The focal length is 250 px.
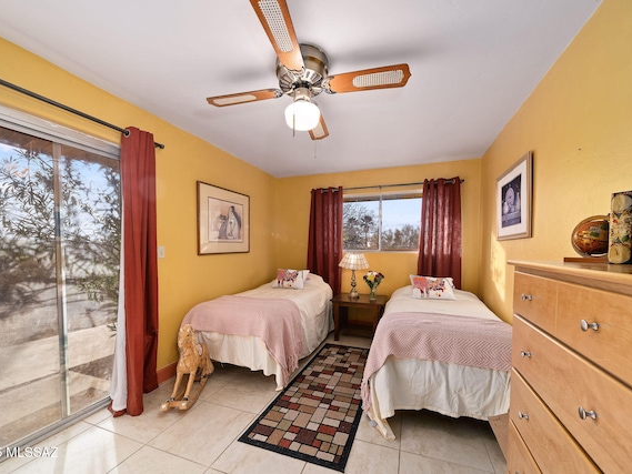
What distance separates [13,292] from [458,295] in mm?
3725

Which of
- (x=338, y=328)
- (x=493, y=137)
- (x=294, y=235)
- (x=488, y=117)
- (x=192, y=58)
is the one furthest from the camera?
(x=294, y=235)

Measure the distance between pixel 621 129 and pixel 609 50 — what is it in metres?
0.39

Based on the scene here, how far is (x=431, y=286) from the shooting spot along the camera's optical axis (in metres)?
2.92

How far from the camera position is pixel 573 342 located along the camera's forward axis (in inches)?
26.2

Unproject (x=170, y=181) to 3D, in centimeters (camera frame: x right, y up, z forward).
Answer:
(-137, 52, 240)

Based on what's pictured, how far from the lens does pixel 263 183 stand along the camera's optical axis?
399 centimetres

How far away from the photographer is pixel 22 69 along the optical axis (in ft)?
4.91

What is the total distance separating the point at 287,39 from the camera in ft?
3.70

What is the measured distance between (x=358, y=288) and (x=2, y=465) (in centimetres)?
344

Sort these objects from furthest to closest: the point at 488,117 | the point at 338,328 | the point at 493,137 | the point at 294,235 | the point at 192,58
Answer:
the point at 294,235 → the point at 338,328 → the point at 493,137 → the point at 488,117 → the point at 192,58

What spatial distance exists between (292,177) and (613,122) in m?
3.59

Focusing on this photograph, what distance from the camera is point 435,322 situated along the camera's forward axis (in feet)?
6.24

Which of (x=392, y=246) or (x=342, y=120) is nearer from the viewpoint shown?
(x=342, y=120)

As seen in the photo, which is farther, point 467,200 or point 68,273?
point 467,200

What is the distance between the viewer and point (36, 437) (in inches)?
62.6

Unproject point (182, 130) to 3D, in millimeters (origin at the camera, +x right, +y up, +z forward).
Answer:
(-1331, 1063, 2541)

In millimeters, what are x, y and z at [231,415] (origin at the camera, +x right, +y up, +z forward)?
(-625, -1326, 1882)

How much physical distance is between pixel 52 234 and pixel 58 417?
4.07 ft

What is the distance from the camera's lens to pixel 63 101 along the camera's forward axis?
168 cm

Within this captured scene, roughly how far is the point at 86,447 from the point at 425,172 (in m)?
4.18

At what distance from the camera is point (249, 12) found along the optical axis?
1.24 meters

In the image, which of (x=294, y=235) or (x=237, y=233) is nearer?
(x=237, y=233)
